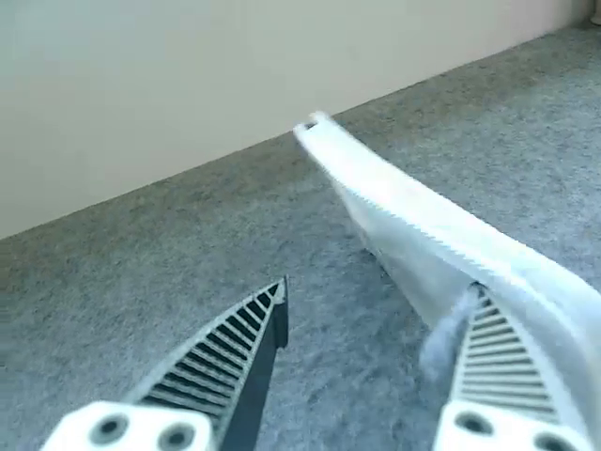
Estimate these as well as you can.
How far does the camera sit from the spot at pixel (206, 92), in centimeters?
44.4 cm
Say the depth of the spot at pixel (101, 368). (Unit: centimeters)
29.9 cm
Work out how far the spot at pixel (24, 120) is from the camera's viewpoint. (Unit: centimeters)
40.3 cm
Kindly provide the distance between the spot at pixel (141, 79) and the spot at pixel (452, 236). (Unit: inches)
15.0 in
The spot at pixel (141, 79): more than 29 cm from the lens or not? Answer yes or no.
Yes
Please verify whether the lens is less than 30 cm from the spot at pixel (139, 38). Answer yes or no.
No
